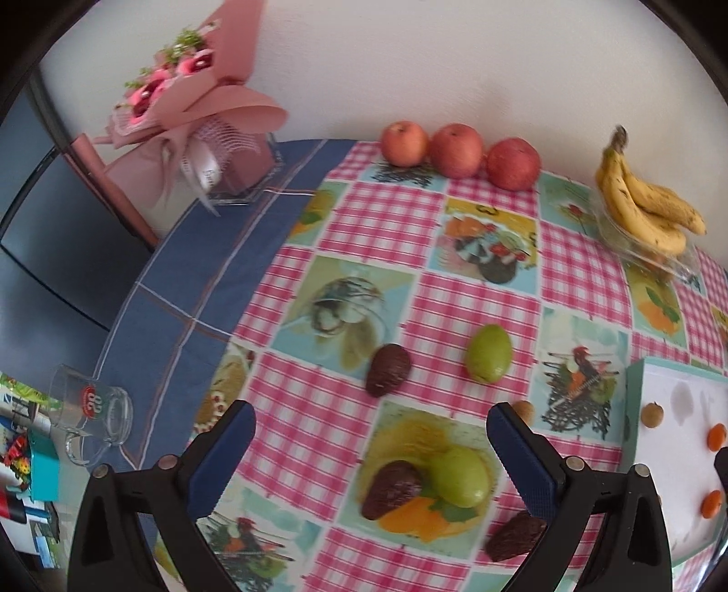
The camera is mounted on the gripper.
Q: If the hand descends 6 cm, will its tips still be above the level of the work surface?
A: Yes
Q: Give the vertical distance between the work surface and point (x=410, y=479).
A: It's 3 cm up.
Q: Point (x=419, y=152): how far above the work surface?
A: It's 3 cm up.
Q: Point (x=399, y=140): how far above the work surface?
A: Its height is 4 cm.
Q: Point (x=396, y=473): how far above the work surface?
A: It's 3 cm up.
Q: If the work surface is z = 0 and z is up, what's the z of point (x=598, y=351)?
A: It's 0 cm up.
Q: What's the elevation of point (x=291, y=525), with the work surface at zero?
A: Its height is 0 cm.
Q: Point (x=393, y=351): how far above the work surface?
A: Its height is 3 cm.
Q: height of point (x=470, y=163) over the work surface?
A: It's 3 cm up.
